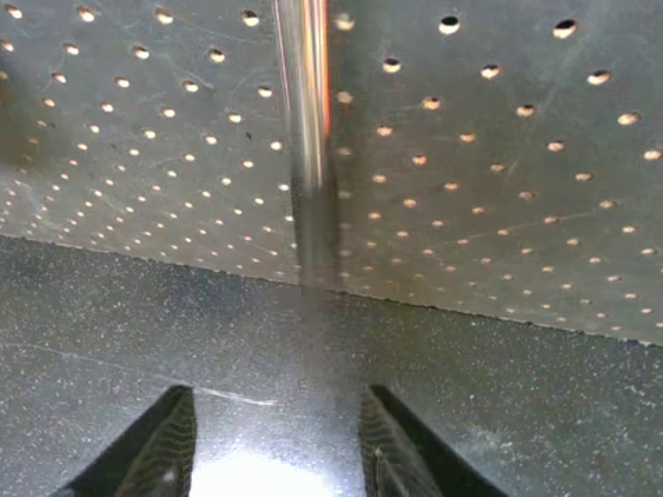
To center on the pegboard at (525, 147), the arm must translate right.
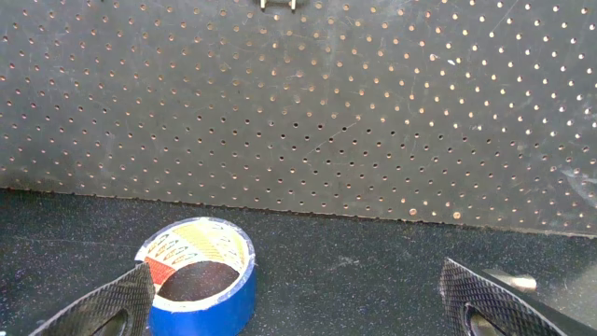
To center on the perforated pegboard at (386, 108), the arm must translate right.
